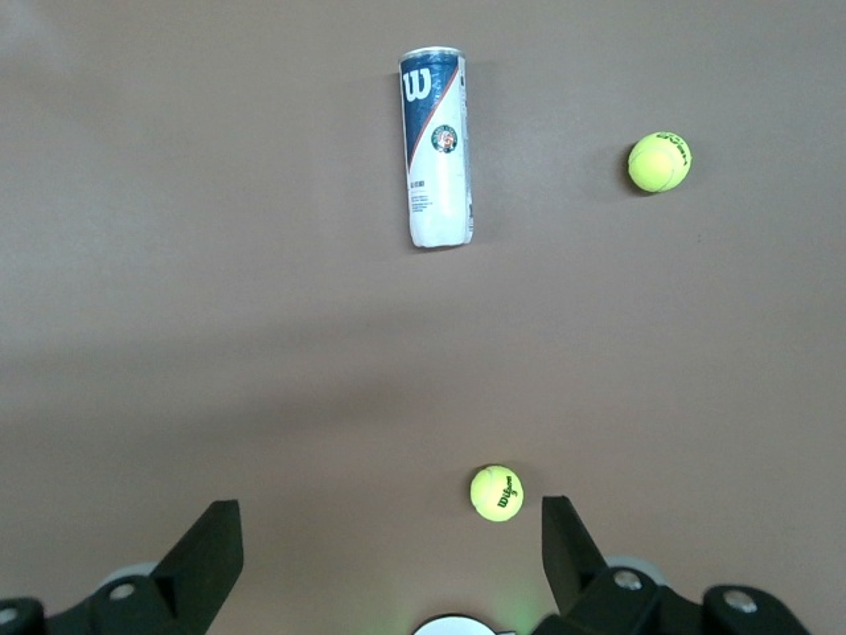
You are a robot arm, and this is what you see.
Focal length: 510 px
What's your best estimate of how long the can is, in inches? Number only.
8.3

Tell me if the can would slide into a 2 inches opening without touching the sides. Write 1 for yes and 0 for no.
0

